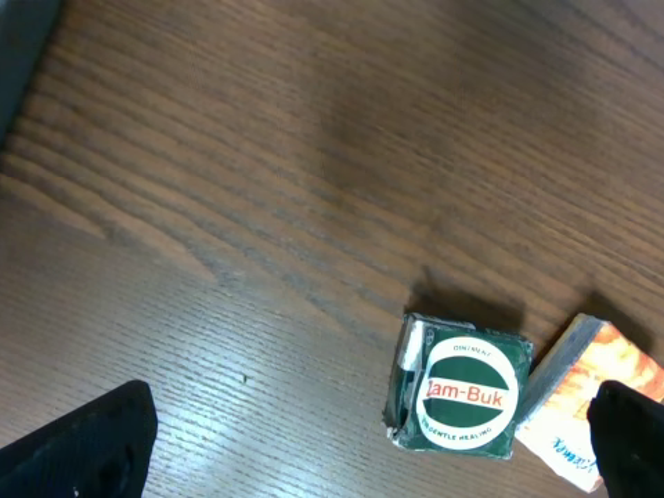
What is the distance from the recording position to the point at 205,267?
0.24 metres

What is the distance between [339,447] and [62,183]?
0.20 meters

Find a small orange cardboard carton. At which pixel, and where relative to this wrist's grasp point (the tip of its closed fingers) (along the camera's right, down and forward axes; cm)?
(591, 371), offset (12.1, 2.7, 11.5)

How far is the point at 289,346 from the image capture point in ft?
0.79

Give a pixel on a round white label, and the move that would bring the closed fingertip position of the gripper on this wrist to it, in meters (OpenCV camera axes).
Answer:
(461, 388), offset (0.056, 0.033, 0.117)

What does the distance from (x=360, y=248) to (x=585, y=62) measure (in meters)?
0.16

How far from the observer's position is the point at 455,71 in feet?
0.77

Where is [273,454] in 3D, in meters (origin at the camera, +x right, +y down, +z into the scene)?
(-0.031, 0.110, 0.243)

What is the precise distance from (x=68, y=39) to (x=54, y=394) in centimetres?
18.0

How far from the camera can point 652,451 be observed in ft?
0.22

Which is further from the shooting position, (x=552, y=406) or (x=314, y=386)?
(x=314, y=386)

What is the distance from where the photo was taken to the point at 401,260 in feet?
0.78

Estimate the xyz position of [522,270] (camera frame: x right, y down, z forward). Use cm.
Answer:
(10.4, 1.2, 23.8)

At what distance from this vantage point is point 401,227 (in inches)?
9.33

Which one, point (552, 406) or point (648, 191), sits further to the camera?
point (648, 191)

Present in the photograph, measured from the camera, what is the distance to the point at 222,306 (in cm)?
23.9

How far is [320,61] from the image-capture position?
0.23m

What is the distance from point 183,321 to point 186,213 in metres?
0.06

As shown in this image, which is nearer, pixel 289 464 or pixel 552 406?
pixel 552 406
